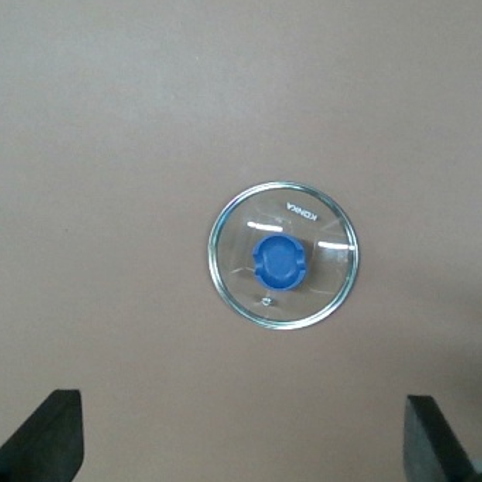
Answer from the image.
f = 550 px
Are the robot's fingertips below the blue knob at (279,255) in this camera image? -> Yes.
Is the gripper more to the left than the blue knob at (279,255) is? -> Yes.
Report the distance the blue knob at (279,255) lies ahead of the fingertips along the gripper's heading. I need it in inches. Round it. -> About 17 inches.
